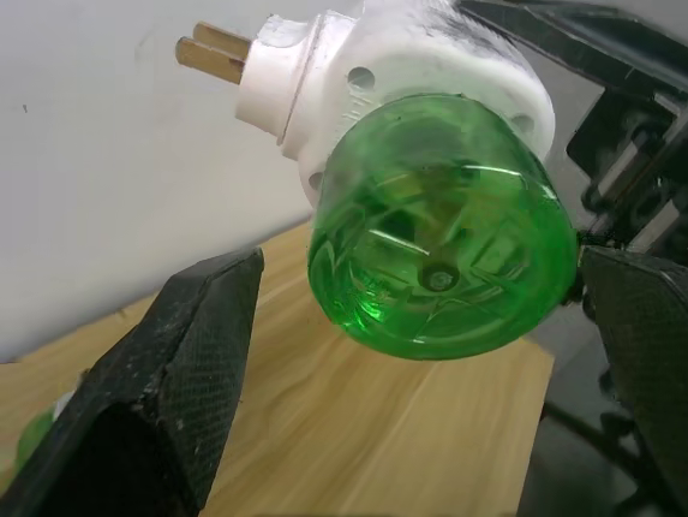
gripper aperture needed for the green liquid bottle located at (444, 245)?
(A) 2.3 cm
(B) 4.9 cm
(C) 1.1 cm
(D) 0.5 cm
B
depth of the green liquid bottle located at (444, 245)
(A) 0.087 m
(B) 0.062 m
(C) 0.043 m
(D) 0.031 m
A
